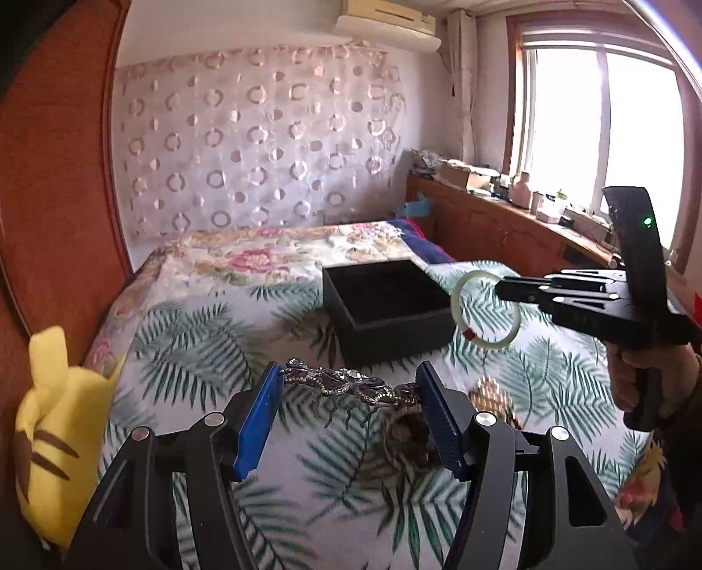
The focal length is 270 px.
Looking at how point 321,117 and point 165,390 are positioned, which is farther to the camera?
point 321,117

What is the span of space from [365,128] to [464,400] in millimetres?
2231

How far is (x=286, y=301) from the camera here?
0.372 metres

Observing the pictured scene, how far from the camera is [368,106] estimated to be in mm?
1738

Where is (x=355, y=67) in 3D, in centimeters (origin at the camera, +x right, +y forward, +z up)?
(3.7, 152.2, 179.1)

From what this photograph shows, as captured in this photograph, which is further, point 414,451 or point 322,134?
point 322,134

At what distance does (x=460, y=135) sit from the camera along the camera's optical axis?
5.902 feet

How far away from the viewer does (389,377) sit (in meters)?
0.266

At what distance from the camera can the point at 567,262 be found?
1.017 m

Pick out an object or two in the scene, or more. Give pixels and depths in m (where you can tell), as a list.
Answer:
- yellow plush toy [48,434]
- box [386,307]: 0.354 m
- bangle [485,307]
- wooden ledge [505,219]: 1.355 m
- jewelled hair comb [351,387]: 0.122 m

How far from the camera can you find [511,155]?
60.76 inches

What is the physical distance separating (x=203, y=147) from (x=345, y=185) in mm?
1171

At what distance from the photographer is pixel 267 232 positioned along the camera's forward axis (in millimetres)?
1357

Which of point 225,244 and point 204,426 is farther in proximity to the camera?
point 225,244

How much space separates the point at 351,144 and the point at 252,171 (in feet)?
2.613

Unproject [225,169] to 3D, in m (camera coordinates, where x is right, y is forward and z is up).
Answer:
(-0.917, 1.673, 0.947)

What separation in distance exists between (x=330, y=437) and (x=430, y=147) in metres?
2.507

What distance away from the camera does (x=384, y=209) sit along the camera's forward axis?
2.256 m
